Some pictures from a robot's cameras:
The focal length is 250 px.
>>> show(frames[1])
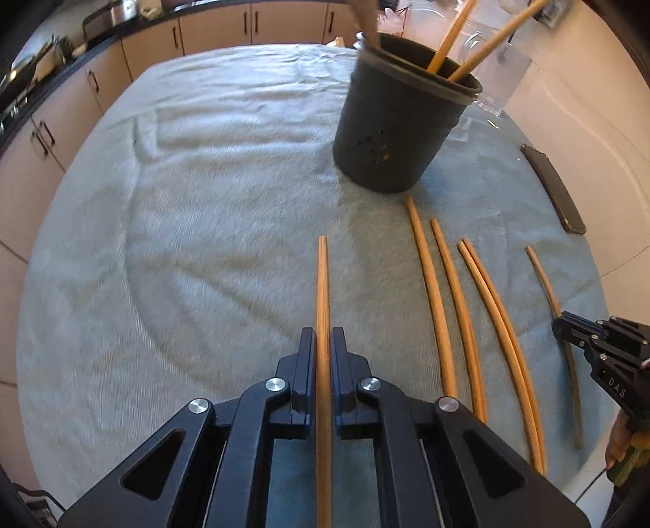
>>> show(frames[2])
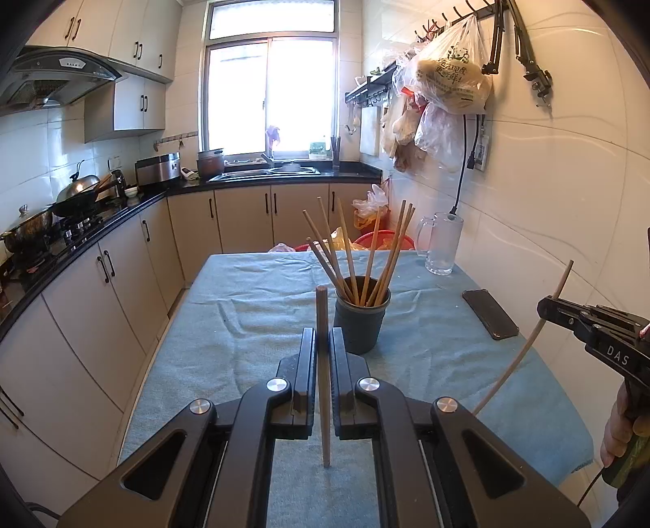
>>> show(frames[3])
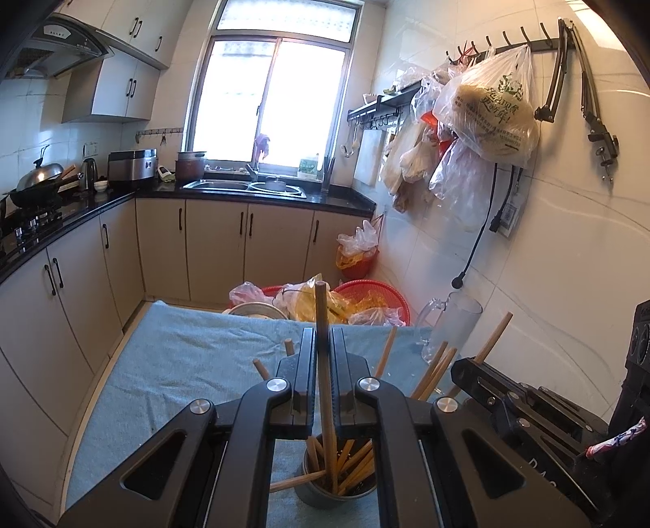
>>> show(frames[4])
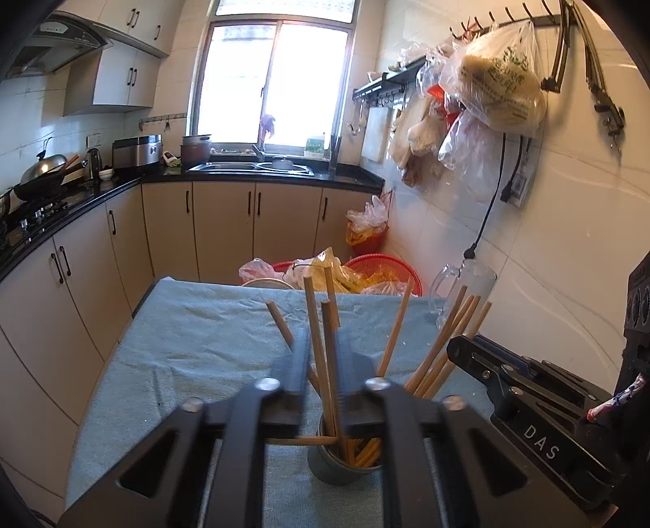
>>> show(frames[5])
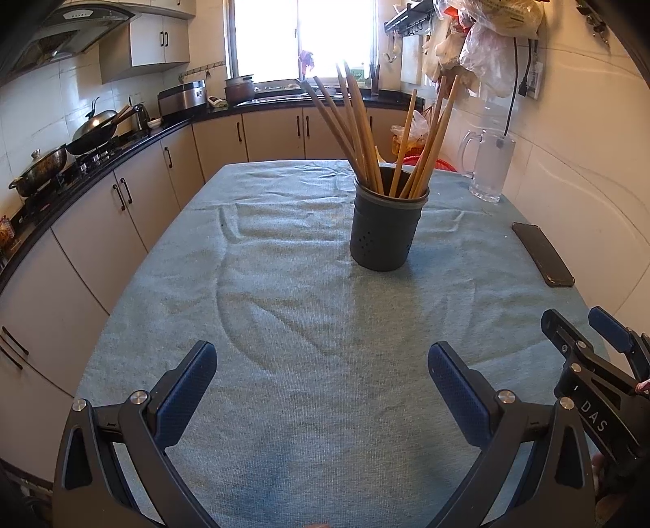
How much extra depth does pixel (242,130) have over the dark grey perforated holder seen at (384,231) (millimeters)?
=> Approximately 1041 mm.
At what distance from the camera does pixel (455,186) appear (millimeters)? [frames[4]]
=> Approximately 728 mm.
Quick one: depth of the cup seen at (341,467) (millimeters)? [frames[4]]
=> Approximately 160 mm.
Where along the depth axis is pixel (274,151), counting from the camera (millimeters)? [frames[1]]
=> Approximately 180 mm.
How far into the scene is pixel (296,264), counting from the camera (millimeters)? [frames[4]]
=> Approximately 888 mm.
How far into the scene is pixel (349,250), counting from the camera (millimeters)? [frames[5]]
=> Approximately 319 mm.
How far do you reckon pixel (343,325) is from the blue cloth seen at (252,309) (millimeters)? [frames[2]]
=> Approximately 199 mm.
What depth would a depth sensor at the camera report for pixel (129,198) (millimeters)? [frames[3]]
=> Approximately 1053 mm.
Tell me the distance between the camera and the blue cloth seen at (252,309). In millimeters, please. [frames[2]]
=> Approximately 468 mm.
